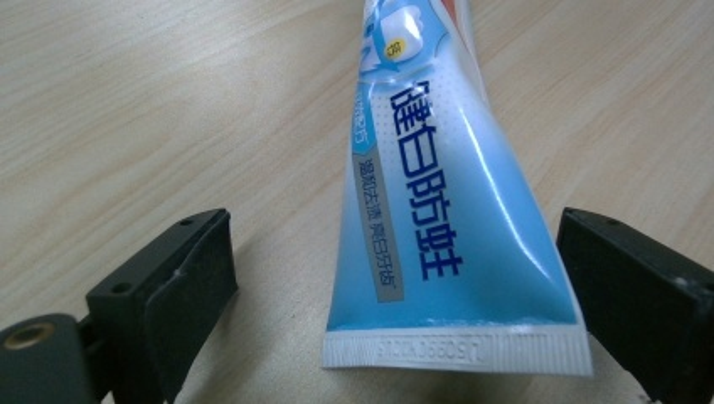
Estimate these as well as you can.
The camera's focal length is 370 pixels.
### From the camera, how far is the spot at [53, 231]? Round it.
0.11 meters.

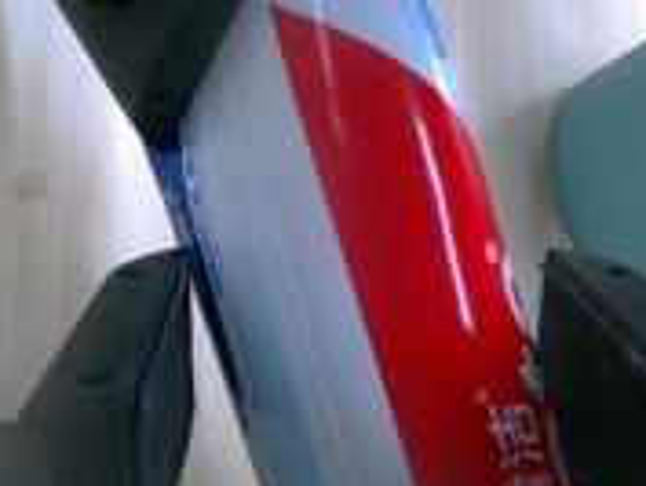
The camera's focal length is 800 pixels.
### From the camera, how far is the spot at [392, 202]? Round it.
0.07 meters.

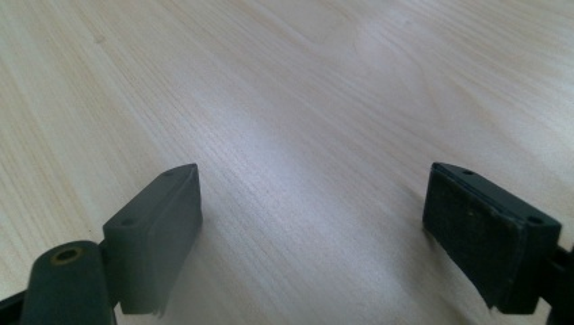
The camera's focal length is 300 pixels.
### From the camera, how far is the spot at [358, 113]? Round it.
0.13 meters.

